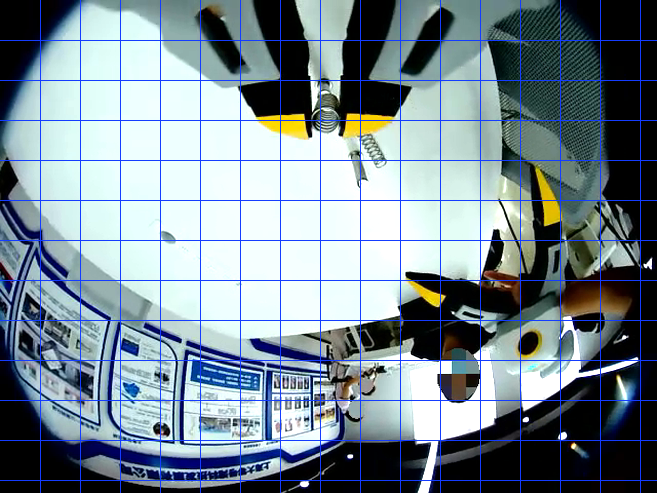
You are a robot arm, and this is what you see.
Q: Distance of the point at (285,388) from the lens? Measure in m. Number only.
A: 2.60
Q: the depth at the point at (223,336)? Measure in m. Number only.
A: 2.12
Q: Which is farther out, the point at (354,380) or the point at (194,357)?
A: point at (354,380)
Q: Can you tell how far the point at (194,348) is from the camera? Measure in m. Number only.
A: 1.71
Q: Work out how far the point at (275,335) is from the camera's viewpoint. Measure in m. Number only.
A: 0.92
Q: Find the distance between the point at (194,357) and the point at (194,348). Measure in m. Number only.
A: 0.10
